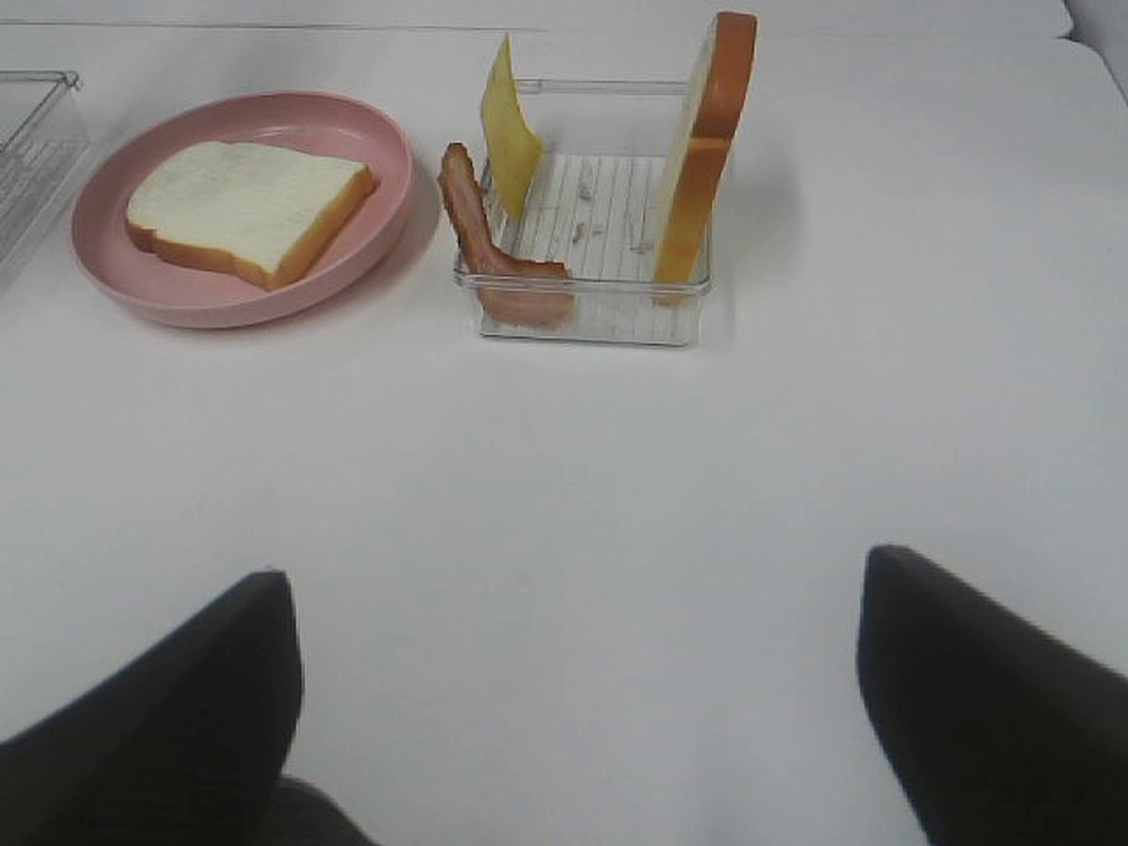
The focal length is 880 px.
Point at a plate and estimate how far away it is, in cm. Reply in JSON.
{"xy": [311, 122], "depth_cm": 60.7}
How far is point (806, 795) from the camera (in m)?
0.33
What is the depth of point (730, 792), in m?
0.33
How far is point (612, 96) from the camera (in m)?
0.56
